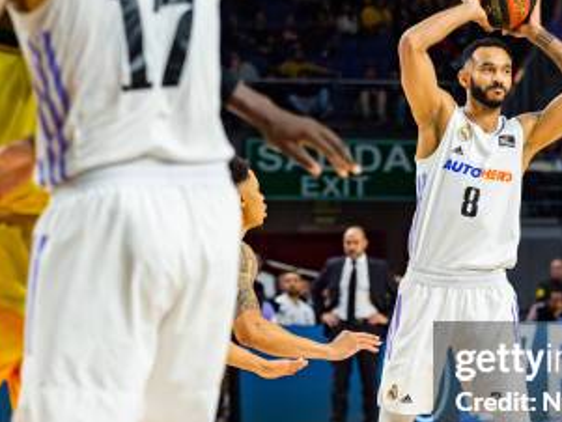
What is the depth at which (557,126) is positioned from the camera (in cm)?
886

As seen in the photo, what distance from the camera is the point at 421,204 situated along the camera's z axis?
29.2ft

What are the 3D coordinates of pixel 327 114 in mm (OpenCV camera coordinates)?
(674, -1388, 28838)

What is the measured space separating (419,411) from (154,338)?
3.97 meters

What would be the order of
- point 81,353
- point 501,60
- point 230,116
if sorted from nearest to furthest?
1. point 81,353
2. point 501,60
3. point 230,116

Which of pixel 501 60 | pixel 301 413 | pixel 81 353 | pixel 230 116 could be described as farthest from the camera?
pixel 230 116

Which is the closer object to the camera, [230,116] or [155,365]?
[155,365]

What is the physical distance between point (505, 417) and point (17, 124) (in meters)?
3.73

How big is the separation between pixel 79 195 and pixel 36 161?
24cm

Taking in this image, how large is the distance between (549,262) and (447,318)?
18.6m

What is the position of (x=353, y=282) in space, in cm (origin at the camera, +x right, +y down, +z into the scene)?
(70, 69, 1923)

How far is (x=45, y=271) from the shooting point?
182 inches

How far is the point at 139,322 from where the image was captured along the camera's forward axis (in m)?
4.61

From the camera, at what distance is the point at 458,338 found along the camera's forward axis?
8615 millimetres

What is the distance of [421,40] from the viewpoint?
8.43m

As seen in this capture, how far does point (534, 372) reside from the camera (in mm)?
20801

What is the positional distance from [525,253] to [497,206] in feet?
61.4

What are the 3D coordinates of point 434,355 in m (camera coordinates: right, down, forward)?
(0.68, 0.64, 8.83)

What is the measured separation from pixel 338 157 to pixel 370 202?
25.3 meters

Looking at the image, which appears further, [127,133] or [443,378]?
[443,378]

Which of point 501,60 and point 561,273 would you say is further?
point 561,273

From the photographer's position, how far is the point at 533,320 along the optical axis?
864 inches

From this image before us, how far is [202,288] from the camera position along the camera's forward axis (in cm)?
471
